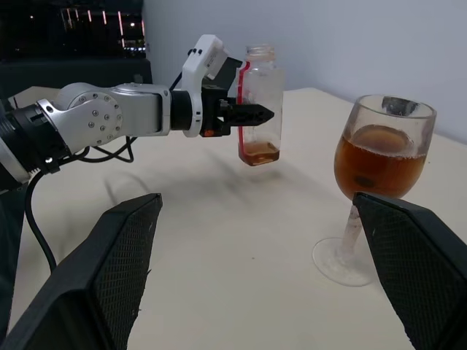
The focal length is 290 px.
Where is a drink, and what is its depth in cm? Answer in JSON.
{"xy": [380, 162], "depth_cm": 20.4}
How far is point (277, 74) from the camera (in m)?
0.36
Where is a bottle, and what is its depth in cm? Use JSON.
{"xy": [260, 85], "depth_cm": 35.4}
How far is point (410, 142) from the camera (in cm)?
19.4
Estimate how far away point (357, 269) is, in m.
0.29
